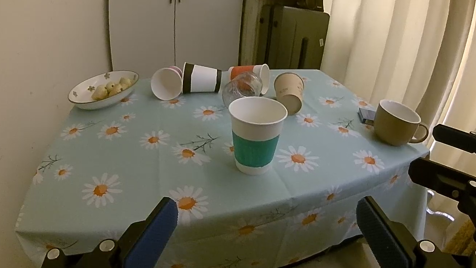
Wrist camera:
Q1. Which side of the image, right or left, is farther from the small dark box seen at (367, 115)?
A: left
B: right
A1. A

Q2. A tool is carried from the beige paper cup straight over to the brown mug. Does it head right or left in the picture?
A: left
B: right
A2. B

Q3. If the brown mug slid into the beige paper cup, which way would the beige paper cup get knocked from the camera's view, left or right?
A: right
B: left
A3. B

